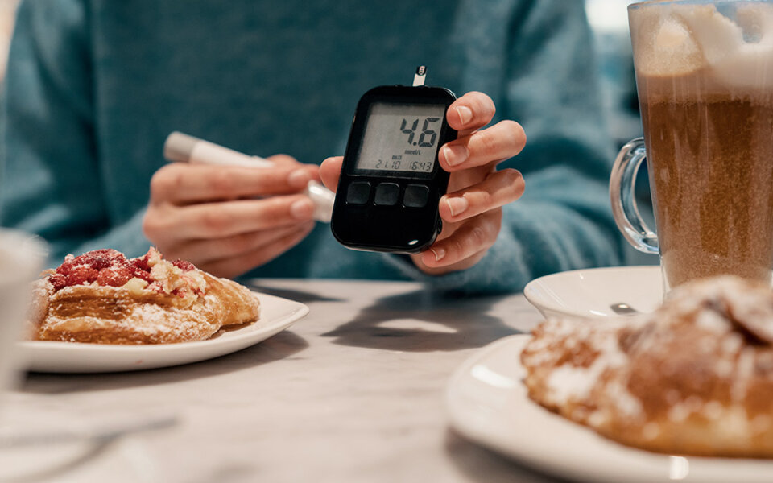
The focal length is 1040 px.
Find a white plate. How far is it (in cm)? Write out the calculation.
Position in the image: (159, 353)
Edges: (26, 368), (307, 312)
Apparent size = √((307 - 26)² + (368 - 312)²) = 287 px
True size ≈ 15.9 cm
Depth = focal length · true size / apparent size = 1040 · 15.9 / 287 = 57.6 cm
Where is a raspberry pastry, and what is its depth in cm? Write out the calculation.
Position in the image: (135, 300)
Edges: (34, 299), (258, 302)
Apparent size = √((258 - 34)² + (302 - 299)²) = 224 px
True size ≈ 13.4 cm
Depth = focal length · true size / apparent size = 1040 · 13.4 / 224 = 62.2 cm
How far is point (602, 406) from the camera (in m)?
0.470
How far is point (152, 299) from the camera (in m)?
0.623
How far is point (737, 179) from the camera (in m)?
0.663
